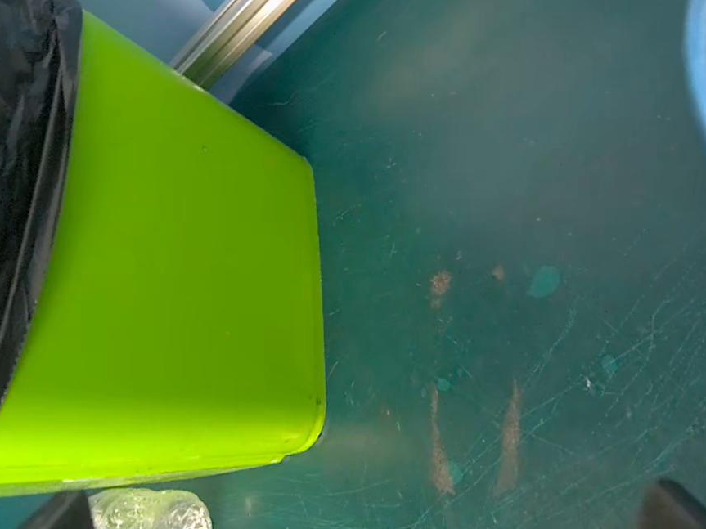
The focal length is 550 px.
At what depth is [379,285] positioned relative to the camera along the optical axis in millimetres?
398

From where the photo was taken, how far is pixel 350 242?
42.5cm

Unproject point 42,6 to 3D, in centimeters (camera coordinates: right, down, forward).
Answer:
(-16.9, -13.2, 28.5)

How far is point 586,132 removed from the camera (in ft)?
1.074

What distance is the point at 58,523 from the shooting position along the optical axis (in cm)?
9.3

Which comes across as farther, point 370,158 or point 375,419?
point 370,158

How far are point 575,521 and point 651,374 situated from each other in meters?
0.078

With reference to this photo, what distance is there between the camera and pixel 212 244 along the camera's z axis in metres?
0.346

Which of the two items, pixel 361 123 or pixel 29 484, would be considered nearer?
pixel 29 484

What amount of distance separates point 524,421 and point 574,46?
0.218 metres

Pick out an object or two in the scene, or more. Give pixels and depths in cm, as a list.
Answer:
- lime-green bin (186, 295): 31.9 cm

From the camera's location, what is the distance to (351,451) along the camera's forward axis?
1.253 feet

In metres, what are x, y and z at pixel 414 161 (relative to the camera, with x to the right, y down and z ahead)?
(0.045, -0.073, 0.403)

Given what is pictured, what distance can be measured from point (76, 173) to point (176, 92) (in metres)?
0.101

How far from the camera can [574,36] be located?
1.130 feet

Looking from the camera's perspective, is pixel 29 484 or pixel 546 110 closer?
pixel 29 484

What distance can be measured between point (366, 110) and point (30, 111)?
0.838 ft

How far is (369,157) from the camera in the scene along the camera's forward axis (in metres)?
0.433
